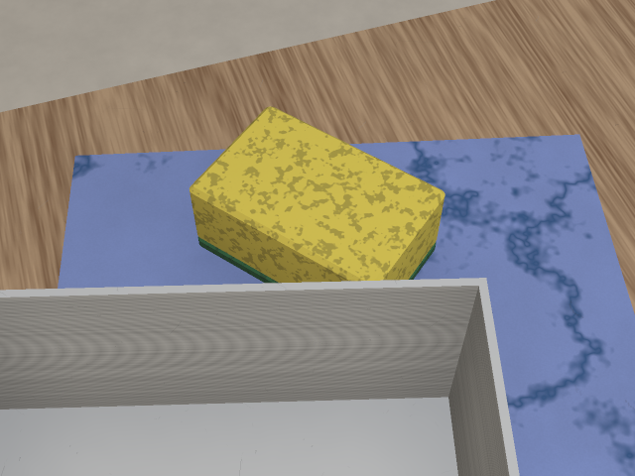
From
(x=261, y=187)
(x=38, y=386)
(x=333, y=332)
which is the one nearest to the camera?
(x=333, y=332)

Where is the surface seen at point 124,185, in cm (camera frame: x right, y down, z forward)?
(-9.0, -2.4, 41.9)

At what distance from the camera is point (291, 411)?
1.147ft

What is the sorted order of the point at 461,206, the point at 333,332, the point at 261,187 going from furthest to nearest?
1. the point at 461,206
2. the point at 261,187
3. the point at 333,332

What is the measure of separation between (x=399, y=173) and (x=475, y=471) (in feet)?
0.420

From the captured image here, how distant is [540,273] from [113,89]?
0.758 feet

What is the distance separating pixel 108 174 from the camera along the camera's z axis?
423 millimetres

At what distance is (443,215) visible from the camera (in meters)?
0.409

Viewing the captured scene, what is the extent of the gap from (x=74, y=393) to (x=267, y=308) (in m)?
0.095

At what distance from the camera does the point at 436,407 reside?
0.351 metres

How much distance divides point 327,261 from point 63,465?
0.412 feet

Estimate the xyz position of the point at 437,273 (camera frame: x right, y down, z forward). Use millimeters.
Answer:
(52, 15, 391)

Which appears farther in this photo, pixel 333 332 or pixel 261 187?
pixel 261 187

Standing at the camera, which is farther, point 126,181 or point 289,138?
point 126,181

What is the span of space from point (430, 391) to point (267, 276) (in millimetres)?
85

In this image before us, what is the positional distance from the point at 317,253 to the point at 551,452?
11.7cm

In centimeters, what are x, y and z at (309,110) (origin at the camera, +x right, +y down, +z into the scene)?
(-0.4, -6.4, 45.0)

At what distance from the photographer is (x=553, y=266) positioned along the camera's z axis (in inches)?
15.47

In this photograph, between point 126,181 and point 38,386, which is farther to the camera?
point 126,181

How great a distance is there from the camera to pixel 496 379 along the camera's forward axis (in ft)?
0.878

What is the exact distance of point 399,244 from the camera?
1.147 feet

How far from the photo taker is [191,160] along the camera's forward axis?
428 millimetres

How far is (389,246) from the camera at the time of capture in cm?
34.9
